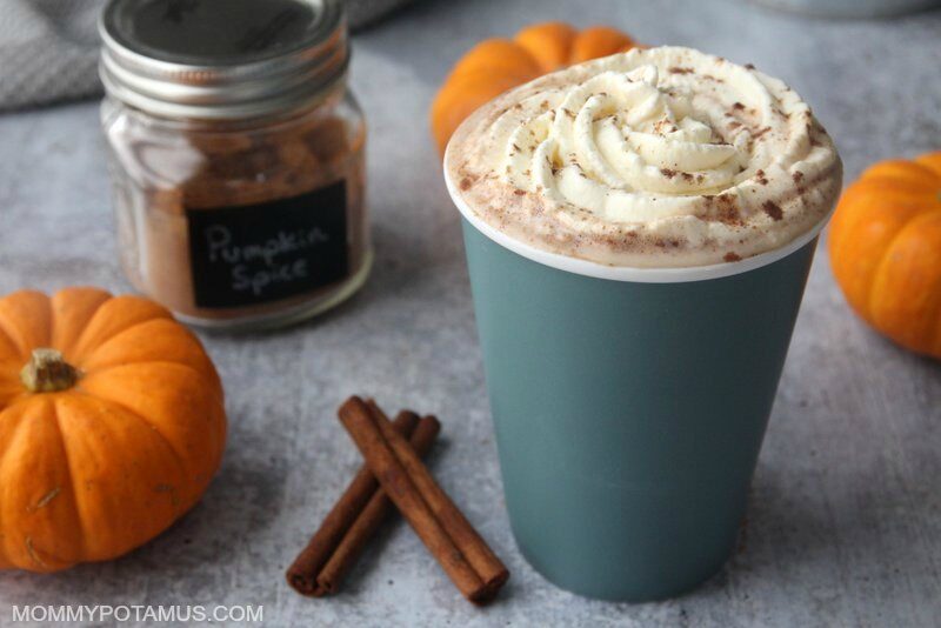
### What's the length of the vector from the chalkboard label at <268, 248> to the mini orange pumpkin at <515, 67>?
about 118 mm

### Estimate the cinnamon stick at <425, 502>'s real width, not how big it looks in the image.
about 11 mm

### How far are the white cup rim at <631, 269> and the whipped cream swirl at <648, 160> from each other?
about 33 mm

### how long is the thing, the chalkboard label
about 47 mm

### What's the biggest dimension of the white cup rim?
about 77 mm

### Estimate the physical length of the whipped cream swirl from the picture.
about 87 mm

### the depth at the chalkboard label?
about 518 mm

